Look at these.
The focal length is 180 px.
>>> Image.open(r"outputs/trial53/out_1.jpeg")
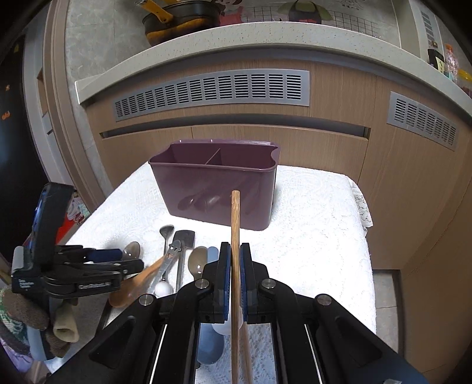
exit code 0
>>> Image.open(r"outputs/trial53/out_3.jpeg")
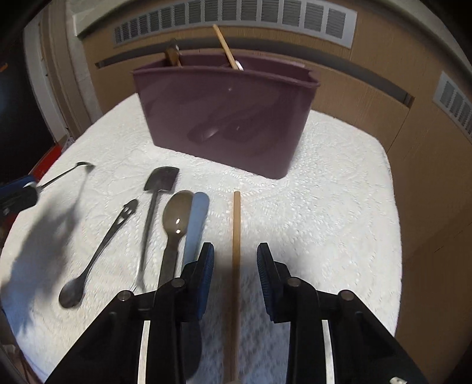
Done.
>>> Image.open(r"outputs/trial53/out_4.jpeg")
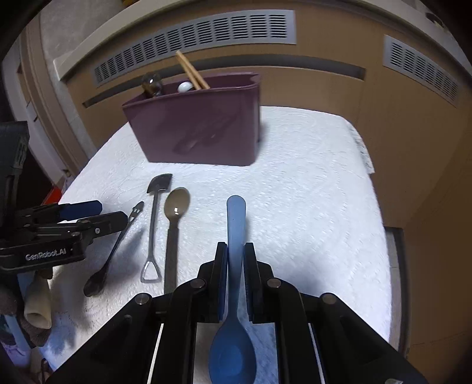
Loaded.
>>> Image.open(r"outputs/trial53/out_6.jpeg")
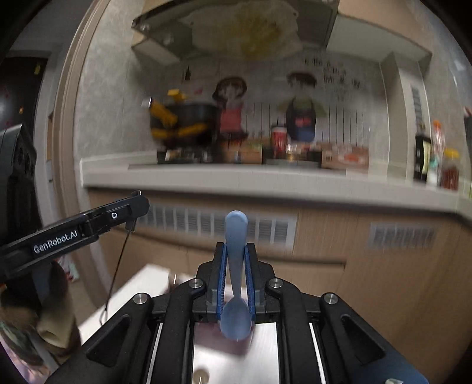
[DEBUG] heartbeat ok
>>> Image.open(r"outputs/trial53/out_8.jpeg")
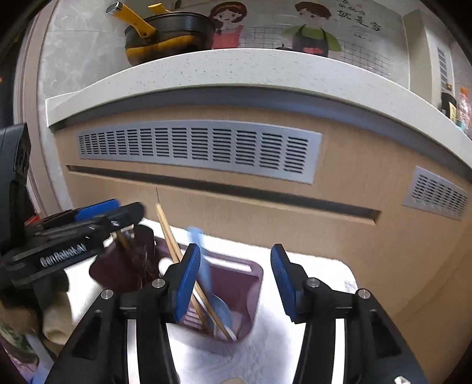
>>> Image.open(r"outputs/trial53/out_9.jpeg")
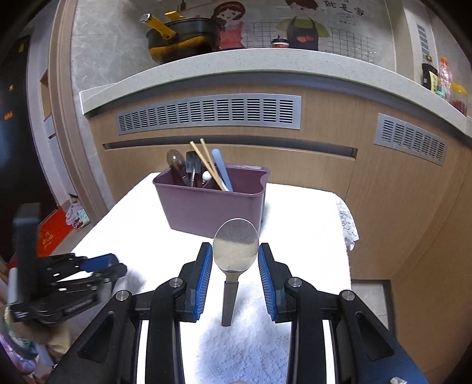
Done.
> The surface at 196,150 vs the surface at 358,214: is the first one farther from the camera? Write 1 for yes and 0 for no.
0
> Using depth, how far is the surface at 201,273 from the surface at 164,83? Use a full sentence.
A string stretched from the surface at 201,273 to the surface at 164,83 would measure 19.4 inches.
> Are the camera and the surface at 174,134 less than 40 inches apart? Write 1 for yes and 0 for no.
1
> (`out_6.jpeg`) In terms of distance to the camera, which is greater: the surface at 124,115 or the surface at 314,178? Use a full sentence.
From the camera's viewpoint, the farther of the surface at 124,115 and the surface at 314,178 is the surface at 124,115.
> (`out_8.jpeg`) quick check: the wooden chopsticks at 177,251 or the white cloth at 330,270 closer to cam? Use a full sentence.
Of the wooden chopsticks at 177,251 and the white cloth at 330,270, the camera is closer to the wooden chopsticks.
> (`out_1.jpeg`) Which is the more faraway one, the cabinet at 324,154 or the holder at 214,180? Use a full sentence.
Of the pair the cabinet at 324,154 and the holder at 214,180, the one farther out is the cabinet.
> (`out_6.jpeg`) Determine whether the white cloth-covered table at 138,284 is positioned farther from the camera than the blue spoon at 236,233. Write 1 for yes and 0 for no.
1
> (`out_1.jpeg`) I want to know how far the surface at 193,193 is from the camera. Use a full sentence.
From where the picture was taken, the surface at 193,193 is about 10.0 inches away.
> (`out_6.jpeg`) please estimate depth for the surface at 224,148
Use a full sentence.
The depth of the surface at 224,148 is 37.9 inches.
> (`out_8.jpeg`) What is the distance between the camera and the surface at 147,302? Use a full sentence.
The depth of the surface at 147,302 is 2.5 inches.
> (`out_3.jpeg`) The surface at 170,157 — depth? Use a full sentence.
The distance between the camera and the surface at 170,157 comes out to 7.8 inches.
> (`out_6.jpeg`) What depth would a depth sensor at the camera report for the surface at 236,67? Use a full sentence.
The camera is separated from the surface at 236,67 by 32.4 inches.
